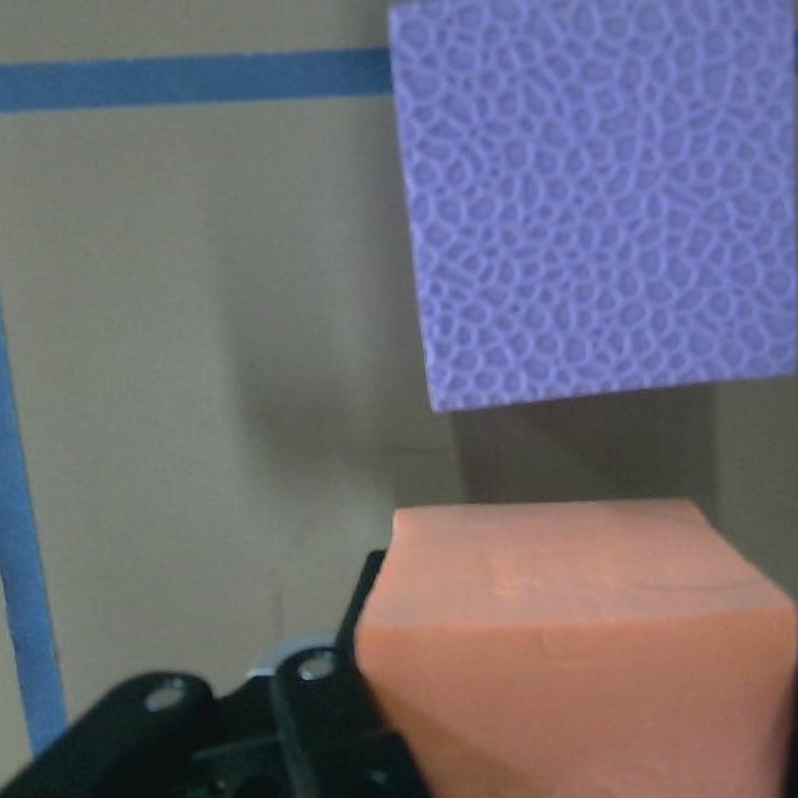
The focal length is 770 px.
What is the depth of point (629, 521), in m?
0.14
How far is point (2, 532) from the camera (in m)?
0.17
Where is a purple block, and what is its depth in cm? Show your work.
Position in the image: (602, 200)
Edge pixels: (408, 206), (796, 201)
Apparent size = √((796 - 408)² + (206 - 201)²) = 388 px
Real size ≈ 5.6 cm
Depth = focal length · real size / apparent size = 770 · 5.6 / 388 = 11.1 cm
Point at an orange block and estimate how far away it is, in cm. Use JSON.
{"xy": [577, 650], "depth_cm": 10.7}
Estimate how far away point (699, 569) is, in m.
0.12
